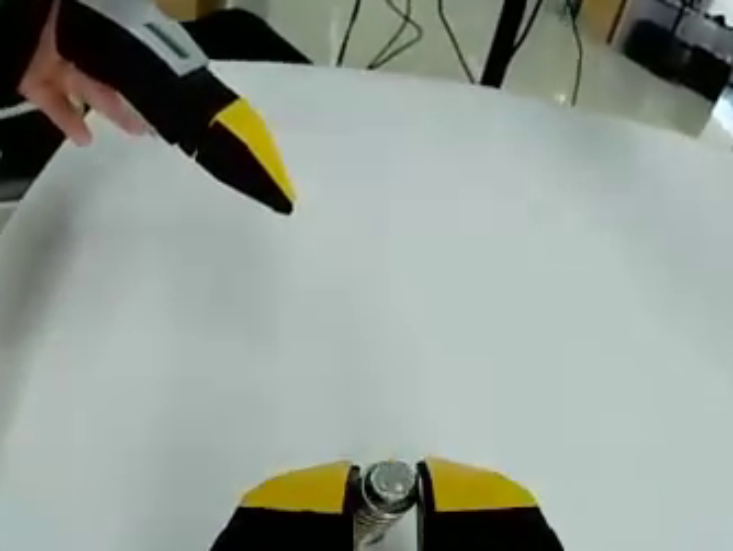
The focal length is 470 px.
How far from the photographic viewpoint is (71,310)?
0.19 metres

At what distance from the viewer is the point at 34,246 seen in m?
0.21

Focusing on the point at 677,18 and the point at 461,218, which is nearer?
the point at 461,218

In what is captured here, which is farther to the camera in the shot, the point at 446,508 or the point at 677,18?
the point at 677,18

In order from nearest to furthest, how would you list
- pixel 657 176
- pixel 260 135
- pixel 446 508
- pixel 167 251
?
pixel 446 508 → pixel 260 135 → pixel 167 251 → pixel 657 176

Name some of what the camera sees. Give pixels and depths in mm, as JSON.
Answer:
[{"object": "metal pin", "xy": [391, 488], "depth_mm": 114}]

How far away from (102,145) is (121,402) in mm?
212

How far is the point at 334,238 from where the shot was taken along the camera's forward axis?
252mm

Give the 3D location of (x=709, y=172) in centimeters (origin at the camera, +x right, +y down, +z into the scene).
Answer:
(40.2, -11.8, 42.6)

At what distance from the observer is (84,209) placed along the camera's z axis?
0.24 meters

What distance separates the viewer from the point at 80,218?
0.23 m

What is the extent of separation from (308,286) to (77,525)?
0.497 feet

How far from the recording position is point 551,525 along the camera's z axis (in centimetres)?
15.3

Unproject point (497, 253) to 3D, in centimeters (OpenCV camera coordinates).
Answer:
(7.6, -1.3, 26.3)

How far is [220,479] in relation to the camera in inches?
5.99

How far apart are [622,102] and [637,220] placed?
3230mm

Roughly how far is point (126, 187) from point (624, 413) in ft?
1.01

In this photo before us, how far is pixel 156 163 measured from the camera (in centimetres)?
28.0
